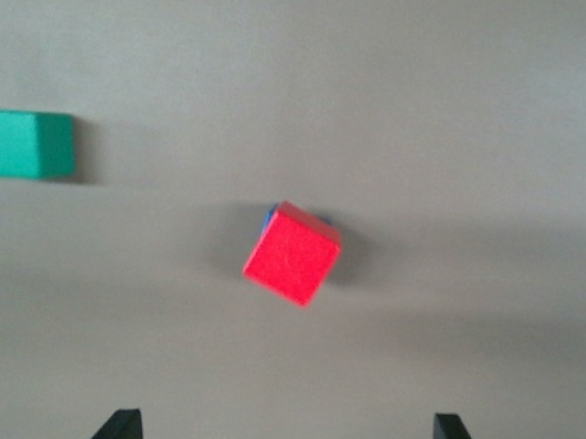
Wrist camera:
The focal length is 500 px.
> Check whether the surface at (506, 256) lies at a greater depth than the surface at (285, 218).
yes
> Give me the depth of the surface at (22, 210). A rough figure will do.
439 millimetres
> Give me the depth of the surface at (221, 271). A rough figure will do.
430 millimetres
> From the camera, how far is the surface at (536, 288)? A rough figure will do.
406 millimetres
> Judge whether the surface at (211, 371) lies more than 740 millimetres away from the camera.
no
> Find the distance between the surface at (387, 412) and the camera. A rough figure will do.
437 millimetres
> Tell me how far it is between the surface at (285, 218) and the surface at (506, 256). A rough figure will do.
197 millimetres
